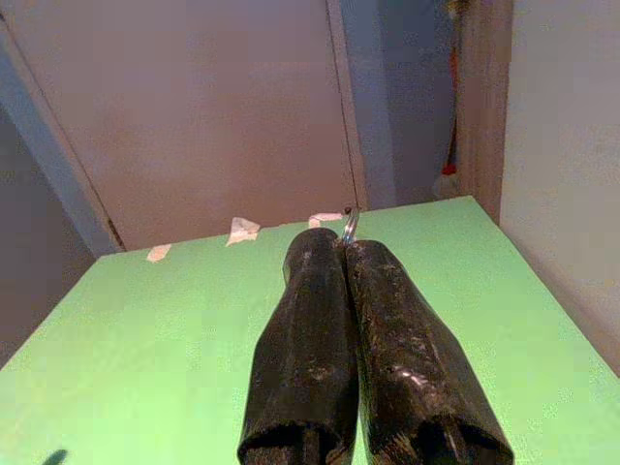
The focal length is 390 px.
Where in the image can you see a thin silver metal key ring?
[349,224]

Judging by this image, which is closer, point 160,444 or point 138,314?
point 160,444

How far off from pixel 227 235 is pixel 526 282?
1.338 ft

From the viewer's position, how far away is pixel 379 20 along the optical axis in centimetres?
105.1

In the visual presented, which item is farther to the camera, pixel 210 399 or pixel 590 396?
pixel 210 399

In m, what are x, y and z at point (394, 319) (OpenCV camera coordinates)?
(0.014, 0.015, 0.064)

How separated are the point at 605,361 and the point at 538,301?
0.07 meters

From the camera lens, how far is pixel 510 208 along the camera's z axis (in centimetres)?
45.2

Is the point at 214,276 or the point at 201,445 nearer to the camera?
the point at 201,445

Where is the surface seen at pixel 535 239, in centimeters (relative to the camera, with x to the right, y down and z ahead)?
(24.0, 1.2, 41.2)

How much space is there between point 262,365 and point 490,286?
0.39 m

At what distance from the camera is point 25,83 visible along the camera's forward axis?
3.653ft

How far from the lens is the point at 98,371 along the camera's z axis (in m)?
0.41

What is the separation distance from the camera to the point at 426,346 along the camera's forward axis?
60 millimetres

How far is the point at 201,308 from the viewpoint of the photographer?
459 millimetres

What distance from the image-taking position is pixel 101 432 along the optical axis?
341 mm

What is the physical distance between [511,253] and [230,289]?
330 mm

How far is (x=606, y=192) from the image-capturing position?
0.30m
